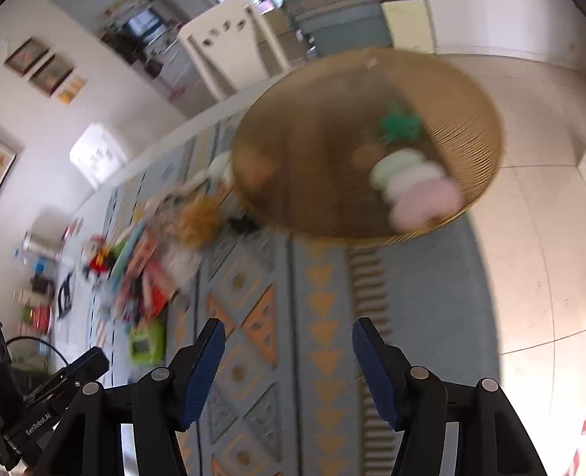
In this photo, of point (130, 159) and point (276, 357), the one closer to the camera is point (276, 357).
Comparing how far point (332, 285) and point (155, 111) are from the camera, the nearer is point (332, 285).
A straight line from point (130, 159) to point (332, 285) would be eighty-one centimetres long.
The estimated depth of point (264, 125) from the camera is twenty-eight centimetres.
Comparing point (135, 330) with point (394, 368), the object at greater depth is point (135, 330).
